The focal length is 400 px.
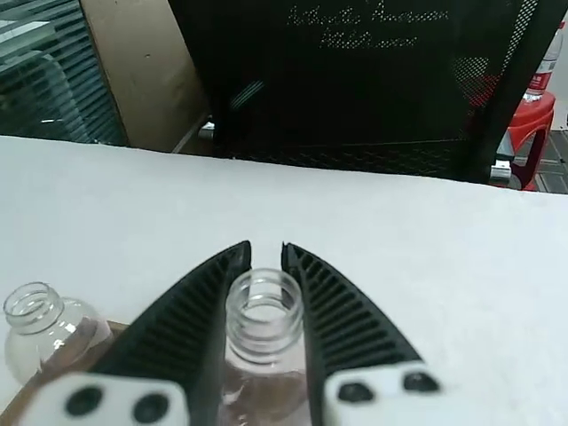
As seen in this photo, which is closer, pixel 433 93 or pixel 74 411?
pixel 74 411

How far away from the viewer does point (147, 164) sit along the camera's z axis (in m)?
0.489

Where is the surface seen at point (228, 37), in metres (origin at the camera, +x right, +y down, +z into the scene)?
(-0.083, -0.229, 0.523)

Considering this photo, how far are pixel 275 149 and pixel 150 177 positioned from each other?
0.230m

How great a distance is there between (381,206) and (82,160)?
1.209ft

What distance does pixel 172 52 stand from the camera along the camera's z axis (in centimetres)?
117.9

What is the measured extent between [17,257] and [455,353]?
374mm

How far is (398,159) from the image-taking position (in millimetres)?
622

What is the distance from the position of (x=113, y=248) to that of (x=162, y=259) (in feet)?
0.171

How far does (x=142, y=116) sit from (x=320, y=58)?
2.491 feet

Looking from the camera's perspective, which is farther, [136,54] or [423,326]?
[136,54]

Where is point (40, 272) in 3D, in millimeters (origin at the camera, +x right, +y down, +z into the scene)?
(-217, 51, 346)

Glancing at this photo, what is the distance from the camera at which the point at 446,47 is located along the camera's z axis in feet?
1.602

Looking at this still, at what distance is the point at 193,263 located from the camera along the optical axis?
350 mm

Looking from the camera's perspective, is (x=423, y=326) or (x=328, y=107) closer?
(x=423, y=326)

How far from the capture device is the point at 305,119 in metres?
0.597

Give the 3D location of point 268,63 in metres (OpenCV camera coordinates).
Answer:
(-0.032, -0.203, 0.542)

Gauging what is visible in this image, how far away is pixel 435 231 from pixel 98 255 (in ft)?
1.021

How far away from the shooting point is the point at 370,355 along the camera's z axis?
0.292ft

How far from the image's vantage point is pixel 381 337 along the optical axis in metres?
0.093

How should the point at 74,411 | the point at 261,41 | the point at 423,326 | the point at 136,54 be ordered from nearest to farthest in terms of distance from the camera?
1. the point at 74,411
2. the point at 423,326
3. the point at 261,41
4. the point at 136,54

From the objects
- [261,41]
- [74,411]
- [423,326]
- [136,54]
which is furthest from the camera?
[136,54]

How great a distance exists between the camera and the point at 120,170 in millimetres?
478
